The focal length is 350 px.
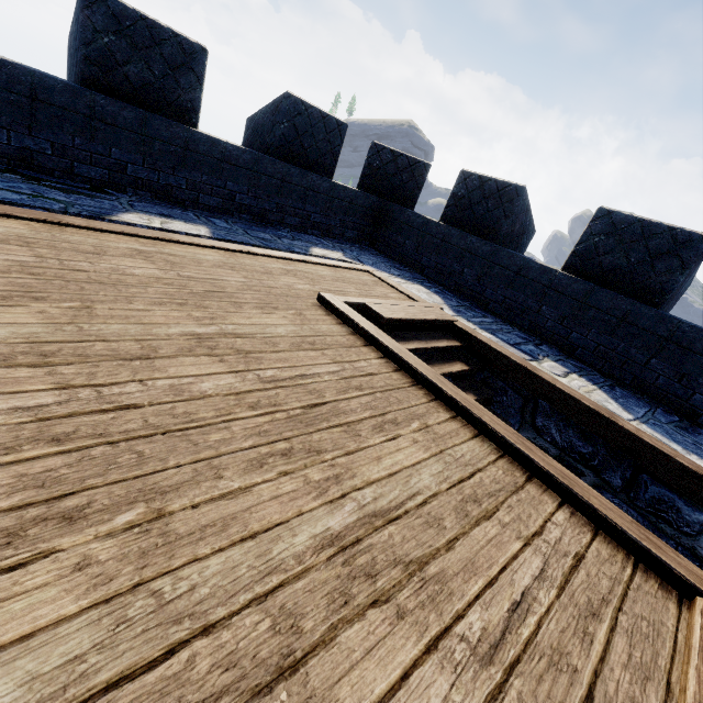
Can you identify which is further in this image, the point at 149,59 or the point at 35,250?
the point at 149,59

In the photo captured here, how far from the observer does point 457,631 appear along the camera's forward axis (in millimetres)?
1146

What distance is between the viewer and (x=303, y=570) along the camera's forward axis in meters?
1.16

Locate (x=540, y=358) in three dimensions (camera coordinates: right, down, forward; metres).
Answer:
(2.43, 0.09, 4.50)

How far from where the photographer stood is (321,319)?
3.13 m

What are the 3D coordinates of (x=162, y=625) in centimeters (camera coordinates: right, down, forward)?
(-49, 70, 90)

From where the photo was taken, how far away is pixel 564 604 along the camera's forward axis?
1374 mm

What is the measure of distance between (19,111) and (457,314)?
5646 millimetres

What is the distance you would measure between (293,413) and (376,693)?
1.14 m

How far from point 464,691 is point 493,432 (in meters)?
1.45

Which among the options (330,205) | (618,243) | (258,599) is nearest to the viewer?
(258,599)

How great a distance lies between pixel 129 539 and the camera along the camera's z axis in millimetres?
1052

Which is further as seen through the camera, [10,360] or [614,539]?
[614,539]

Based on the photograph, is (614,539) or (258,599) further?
(614,539)

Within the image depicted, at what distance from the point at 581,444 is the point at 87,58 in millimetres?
7071

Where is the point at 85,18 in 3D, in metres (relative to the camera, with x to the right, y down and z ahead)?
(-2.95, -3.70, 3.90)

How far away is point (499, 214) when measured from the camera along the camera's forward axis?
6.04 meters

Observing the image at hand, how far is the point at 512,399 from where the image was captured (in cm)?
431

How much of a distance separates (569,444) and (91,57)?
7.01m

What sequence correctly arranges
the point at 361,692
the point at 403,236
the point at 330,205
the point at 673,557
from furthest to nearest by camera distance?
1. the point at 403,236
2. the point at 330,205
3. the point at 673,557
4. the point at 361,692

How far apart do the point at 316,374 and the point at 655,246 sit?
5.03 metres

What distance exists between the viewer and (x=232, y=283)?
10.3 ft

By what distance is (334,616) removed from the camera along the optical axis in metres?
1.06
